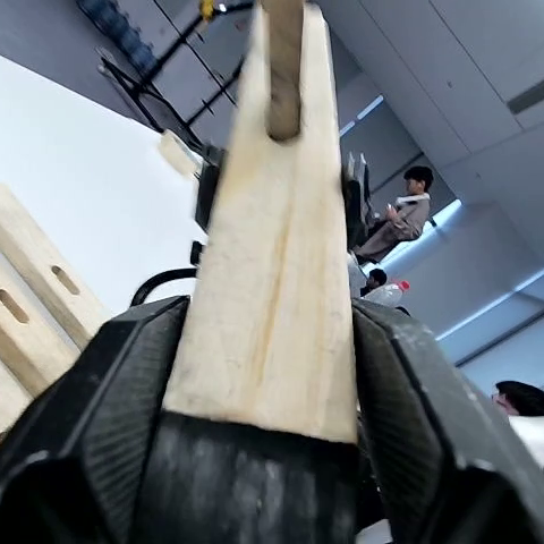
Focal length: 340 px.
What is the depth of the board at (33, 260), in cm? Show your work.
True size ≈ 3.7 cm
Edge pixels: (19, 272), (53, 245)
Size in pixels = √((53 − 19)² + (272 − 245)²) = 43 px
Depth = focal length × true size / size in pixels = 340 × 3.7 / 43 = 29.3 cm
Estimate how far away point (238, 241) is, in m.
0.092
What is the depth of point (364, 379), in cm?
7.8
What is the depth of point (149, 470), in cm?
6.6
